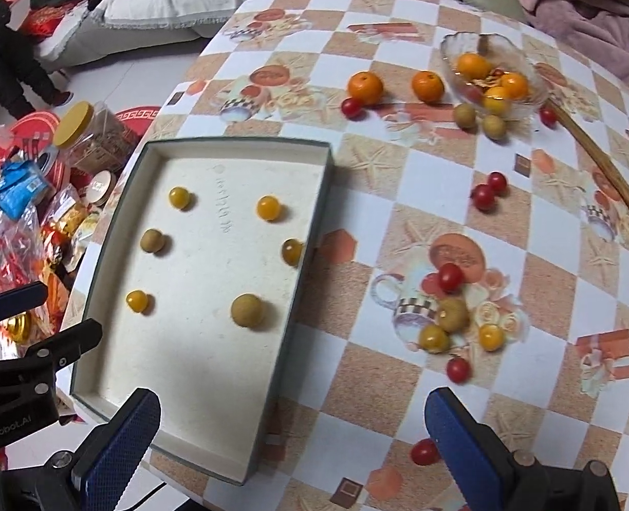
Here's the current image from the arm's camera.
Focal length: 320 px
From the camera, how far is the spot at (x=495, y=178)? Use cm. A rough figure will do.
~25 cm.
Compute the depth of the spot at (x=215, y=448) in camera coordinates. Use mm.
~228 mm.
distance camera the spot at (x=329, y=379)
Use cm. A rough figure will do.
~24 cm.
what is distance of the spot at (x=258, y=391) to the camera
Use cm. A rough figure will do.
~24 cm.
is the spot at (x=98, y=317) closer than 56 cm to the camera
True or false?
True.
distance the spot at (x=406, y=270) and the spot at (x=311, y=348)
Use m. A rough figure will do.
~0.10 m.
